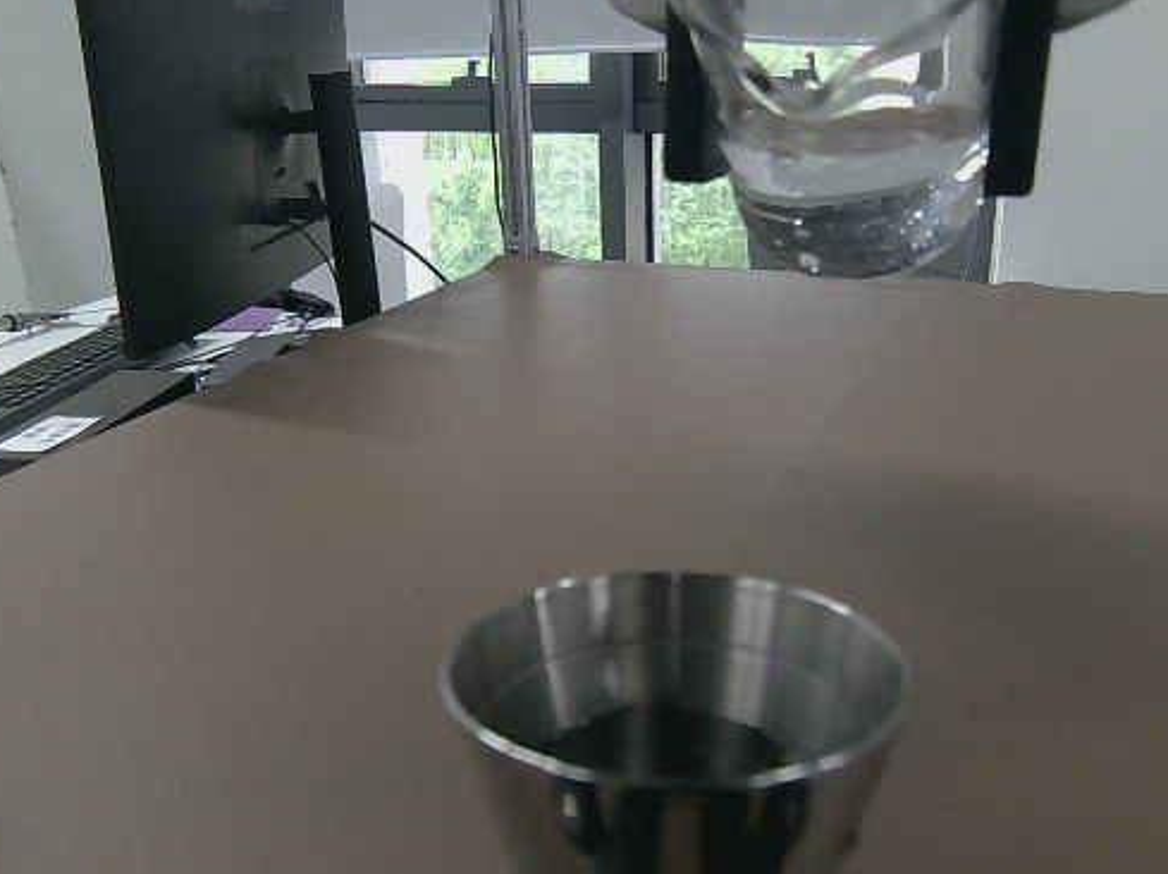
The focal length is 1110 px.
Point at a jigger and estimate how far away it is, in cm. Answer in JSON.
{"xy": [684, 731], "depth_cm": 13.4}
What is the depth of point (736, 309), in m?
1.090
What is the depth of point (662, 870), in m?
0.109
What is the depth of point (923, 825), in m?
0.396
